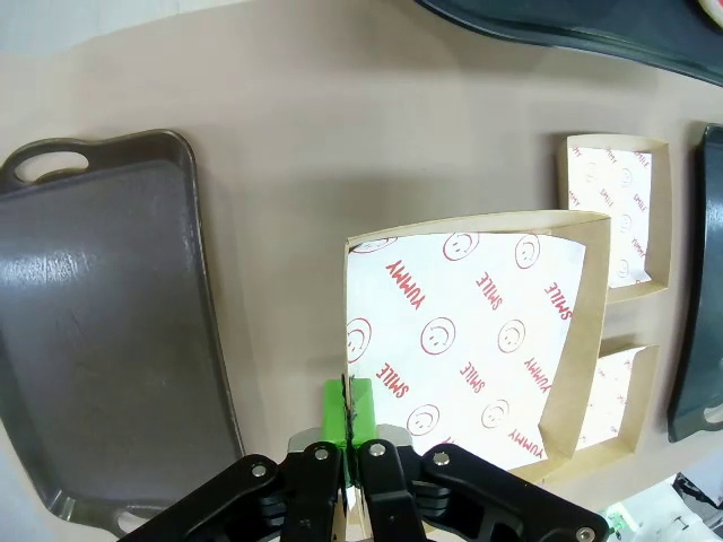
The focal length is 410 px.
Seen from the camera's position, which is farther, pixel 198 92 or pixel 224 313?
pixel 224 313

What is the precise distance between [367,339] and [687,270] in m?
0.42

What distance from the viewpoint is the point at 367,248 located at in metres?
0.14

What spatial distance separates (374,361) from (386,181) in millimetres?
185

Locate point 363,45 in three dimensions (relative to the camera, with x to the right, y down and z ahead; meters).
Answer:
(0.002, -0.178, 0.282)

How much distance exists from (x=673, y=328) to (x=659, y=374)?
58 millimetres

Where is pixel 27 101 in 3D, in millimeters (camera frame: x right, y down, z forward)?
(-303, -159, 256)

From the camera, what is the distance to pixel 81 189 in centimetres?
28.1

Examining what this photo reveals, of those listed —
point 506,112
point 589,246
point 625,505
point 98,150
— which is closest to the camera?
point 589,246

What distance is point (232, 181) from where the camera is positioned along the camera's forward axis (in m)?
0.29

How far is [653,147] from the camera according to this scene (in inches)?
12.55

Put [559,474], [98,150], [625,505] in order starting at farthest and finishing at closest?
[625,505] → [559,474] → [98,150]

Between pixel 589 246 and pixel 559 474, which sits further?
pixel 559 474

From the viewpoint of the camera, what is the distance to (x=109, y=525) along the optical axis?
0.34 meters

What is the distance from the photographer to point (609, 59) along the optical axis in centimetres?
29.9

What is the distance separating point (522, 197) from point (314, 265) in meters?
0.18

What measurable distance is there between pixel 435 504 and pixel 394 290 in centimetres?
7.9

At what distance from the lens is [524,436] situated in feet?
0.62

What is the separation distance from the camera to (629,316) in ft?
1.18

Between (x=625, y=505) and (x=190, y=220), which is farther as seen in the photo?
(x=625, y=505)

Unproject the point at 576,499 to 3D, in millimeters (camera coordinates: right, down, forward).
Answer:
(273, 282, 411)

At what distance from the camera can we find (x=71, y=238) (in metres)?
0.29

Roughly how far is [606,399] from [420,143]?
333 mm
